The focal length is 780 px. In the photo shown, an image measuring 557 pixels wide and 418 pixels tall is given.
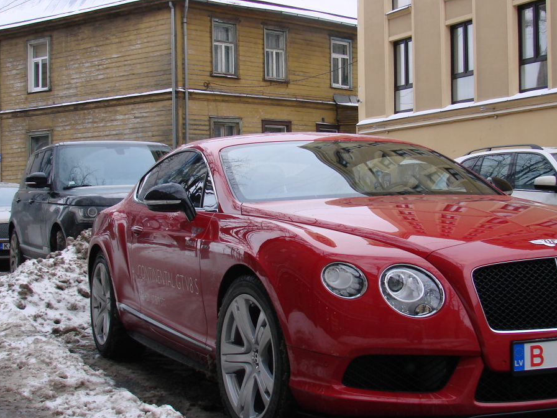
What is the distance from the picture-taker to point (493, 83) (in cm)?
1943

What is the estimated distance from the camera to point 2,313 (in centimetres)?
712

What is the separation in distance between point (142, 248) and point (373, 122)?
19029 millimetres

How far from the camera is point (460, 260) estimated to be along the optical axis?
10.3 ft

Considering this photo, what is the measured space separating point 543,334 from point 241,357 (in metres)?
1.37

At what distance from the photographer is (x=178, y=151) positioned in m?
5.44

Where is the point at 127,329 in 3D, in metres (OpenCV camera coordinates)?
(-1.05, 0.83, 5.45)

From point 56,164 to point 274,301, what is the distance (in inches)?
301

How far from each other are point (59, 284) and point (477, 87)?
1474 centimetres

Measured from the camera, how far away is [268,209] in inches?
154

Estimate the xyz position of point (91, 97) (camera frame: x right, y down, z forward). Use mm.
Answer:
(-6662, -3983, 28008)

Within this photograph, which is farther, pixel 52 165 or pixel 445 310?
pixel 52 165

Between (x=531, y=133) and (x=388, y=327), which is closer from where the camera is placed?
(x=388, y=327)

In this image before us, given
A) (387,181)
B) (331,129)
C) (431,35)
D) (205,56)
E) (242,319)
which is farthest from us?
(331,129)

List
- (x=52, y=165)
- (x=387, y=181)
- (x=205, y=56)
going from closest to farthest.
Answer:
(x=387, y=181), (x=52, y=165), (x=205, y=56)

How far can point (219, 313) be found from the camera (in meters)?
3.85

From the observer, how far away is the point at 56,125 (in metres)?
29.1

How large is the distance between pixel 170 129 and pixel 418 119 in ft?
27.6

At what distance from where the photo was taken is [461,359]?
121 inches

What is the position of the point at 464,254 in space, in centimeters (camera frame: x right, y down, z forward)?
(75, 18, 315)

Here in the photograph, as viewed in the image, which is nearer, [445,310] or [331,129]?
[445,310]

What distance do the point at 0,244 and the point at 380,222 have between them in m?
11.0

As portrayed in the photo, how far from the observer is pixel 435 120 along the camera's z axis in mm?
21185
